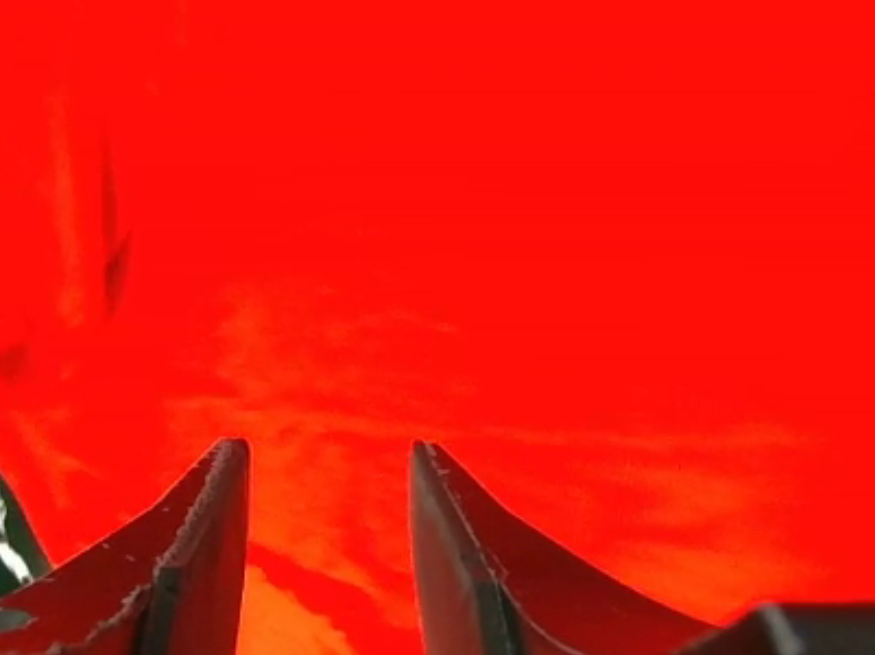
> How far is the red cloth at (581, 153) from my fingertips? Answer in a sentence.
From the fingertips, the distance to the red cloth comes to 89 mm.
